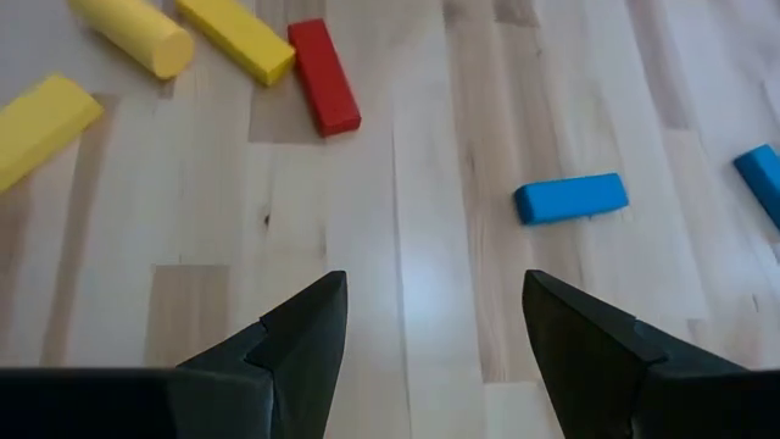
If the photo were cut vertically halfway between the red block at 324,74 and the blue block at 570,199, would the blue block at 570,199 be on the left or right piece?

Right

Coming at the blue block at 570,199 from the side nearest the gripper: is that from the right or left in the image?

Left

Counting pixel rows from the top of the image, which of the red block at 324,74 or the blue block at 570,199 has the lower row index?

The red block

